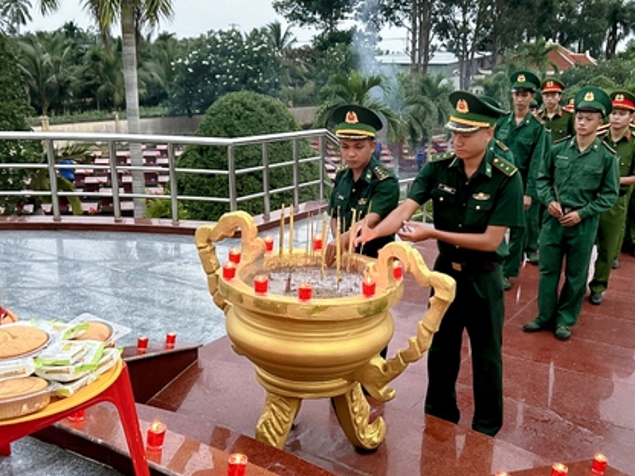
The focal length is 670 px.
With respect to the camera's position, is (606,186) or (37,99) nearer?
(606,186)

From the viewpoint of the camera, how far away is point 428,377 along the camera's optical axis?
3490 mm

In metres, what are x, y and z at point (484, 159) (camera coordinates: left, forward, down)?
(-0.73, 2.93, -0.34)

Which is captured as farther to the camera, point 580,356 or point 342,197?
point 580,356

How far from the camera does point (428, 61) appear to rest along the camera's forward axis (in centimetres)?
3301

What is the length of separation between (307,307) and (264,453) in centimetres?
65

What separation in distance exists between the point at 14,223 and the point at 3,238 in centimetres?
42

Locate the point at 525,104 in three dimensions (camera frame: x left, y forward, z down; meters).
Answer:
(-1.74, 5.59, -1.11)

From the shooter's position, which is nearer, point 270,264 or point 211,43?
point 270,264

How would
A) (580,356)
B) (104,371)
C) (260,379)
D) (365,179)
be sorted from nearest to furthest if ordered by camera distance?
1. (104,371)
2. (260,379)
3. (365,179)
4. (580,356)

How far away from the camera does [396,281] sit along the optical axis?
7.86ft

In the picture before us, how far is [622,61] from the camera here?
3944cm

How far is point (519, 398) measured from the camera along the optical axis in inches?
143

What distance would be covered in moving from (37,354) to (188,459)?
69cm

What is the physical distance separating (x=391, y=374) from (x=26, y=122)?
12.9m

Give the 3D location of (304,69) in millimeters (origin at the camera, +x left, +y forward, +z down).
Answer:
(659, 35015, -8732)

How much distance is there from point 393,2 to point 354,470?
31.4 meters

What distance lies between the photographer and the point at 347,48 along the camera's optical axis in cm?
3206

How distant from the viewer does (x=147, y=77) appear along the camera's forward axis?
101ft

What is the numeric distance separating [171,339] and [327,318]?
56.4 inches

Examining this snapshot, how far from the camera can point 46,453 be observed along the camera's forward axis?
7.60 ft

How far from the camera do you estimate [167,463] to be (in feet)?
6.66

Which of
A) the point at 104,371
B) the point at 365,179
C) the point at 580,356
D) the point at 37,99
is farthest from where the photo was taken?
the point at 37,99
